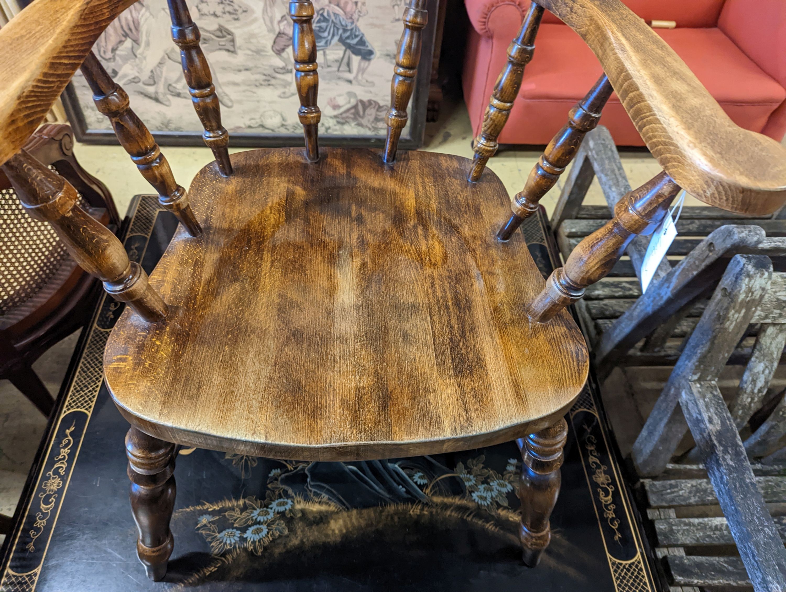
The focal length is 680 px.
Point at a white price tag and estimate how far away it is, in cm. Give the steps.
Pixel: (660, 242)
Opposite edges: (641, 292), (684, 189)
Apparent size = √((684 - 641)² + (292 - 189)²) = 112 px
True size ≈ 11.0 cm
Distance from the camera = focal length × true size / apparent size = 680 × 11.0 / 112 = 66.8 cm
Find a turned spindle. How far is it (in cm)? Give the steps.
Pixel: (138, 142)
Opposite edges: (85, 59), (198, 235)
Apparent size = √((198 - 85)² + (235 - 59)²) = 209 px
True size ≈ 21.9 cm
Distance from the camera = focal length × true size / apparent size = 680 × 21.9 / 209 = 71.3 cm
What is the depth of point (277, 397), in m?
0.69
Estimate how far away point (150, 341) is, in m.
0.72
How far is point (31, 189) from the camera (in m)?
0.57
